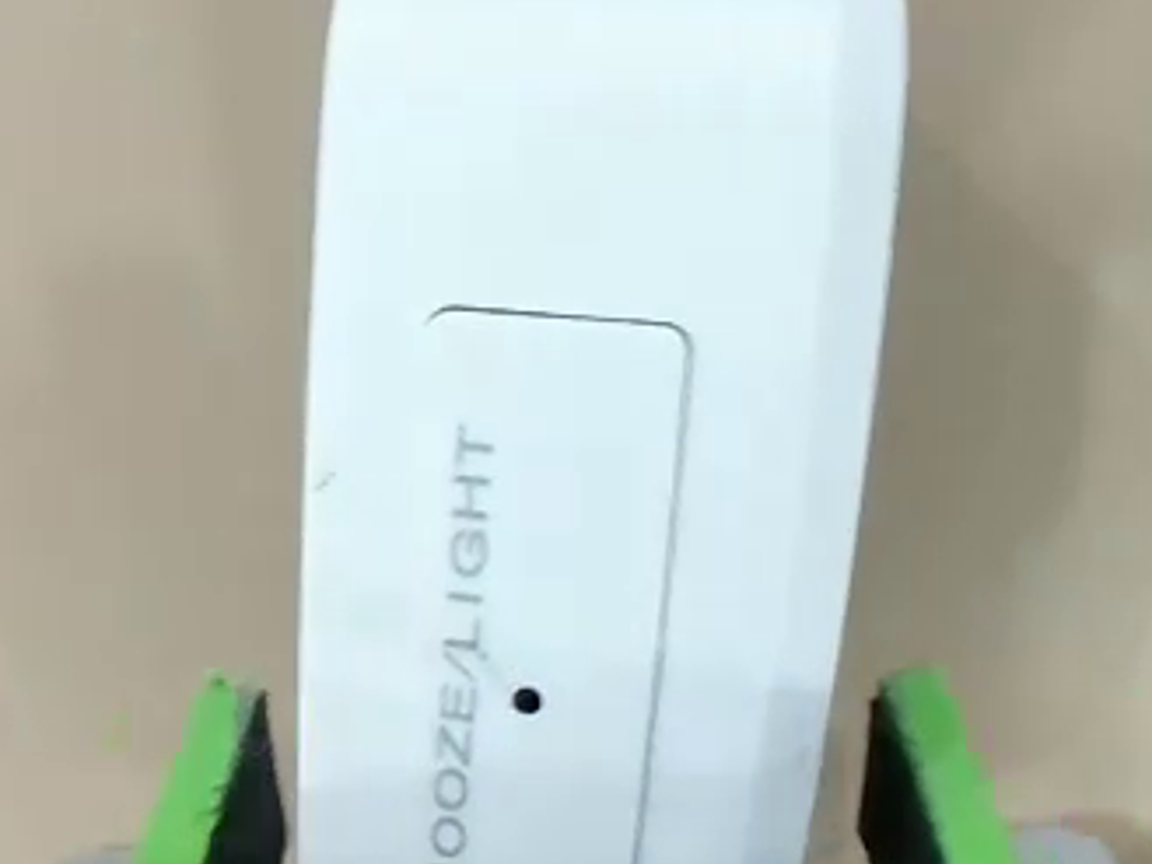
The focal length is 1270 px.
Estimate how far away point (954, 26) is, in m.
0.165
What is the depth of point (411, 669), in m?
0.105
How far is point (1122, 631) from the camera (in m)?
0.179
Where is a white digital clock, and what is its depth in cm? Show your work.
Location: (593, 222)
Endpoints: (303, 518), (852, 554)
Size in the image = sqrt((852 - 303)^2 + (554 - 518)^2) = 550 px
Actual size: about 4.6 cm
Distance = focal length * actual size / size in the image = 1270 * 4.6 / 550 = 10.6 cm
